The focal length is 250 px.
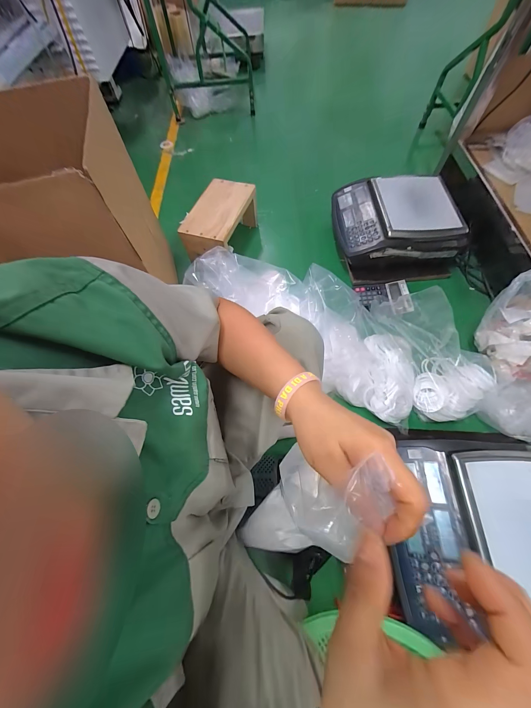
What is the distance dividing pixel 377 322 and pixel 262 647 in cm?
70.6

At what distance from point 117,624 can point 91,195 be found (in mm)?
561

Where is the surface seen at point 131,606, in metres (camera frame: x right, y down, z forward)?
(-0.097, 0.181, 0.179)

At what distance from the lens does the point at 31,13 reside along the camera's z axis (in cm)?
91.1

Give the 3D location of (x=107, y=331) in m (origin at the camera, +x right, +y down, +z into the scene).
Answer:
(-0.117, -0.017, 0.186)

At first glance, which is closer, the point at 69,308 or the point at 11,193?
the point at 69,308

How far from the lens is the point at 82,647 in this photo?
15.2 cm

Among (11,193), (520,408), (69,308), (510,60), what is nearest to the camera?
(69,308)

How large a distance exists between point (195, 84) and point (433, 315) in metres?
1.712

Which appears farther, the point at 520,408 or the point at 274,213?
the point at 274,213

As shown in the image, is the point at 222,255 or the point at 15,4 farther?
the point at 15,4

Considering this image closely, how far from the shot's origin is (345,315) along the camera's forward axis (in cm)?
68.1

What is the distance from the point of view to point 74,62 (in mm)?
1022

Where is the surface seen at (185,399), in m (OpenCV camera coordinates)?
(-0.078, 0.043, 0.245)

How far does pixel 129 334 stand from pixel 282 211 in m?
1.226

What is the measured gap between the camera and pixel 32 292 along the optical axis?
159mm

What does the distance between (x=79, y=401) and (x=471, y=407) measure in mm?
819

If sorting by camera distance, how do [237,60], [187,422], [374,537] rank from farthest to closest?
1. [237,60]
2. [187,422]
3. [374,537]

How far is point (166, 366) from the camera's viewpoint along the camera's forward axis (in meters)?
0.213

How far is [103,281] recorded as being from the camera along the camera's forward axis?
199 millimetres

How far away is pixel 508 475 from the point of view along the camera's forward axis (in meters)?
0.494

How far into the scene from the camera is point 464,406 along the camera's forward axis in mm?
659

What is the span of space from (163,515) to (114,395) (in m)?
0.137
